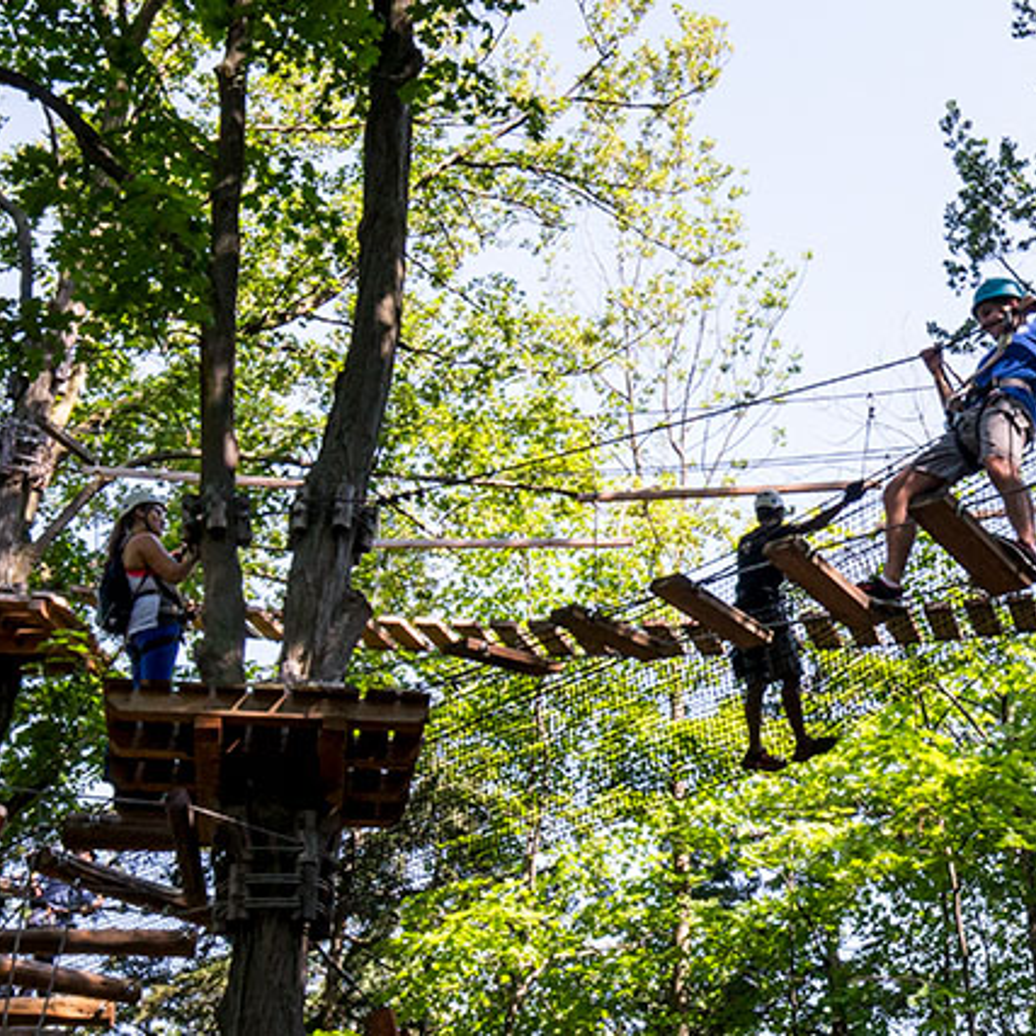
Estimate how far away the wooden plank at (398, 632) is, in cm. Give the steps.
Edges: (380, 617), (427, 651)
Physical size ≈ 27.6 cm
Apparent size = √((427 − 380)² + (651 − 617)²) = 58 px
Focal length ≈ 1600 px
Distance from the camera = focal length × physical size / apparent size = 1600 × 27.6 / 58 = 761.4 cm
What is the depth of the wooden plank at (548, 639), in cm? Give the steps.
Edges: (536, 619), (569, 658)
Physical size ≈ 22.4 cm
Apparent size = √((569 − 536)² + (658 − 619)²) = 51 px
Distance from the camera = focal length × physical size / apparent size = 1600 × 22.4 / 51 = 702.7 cm
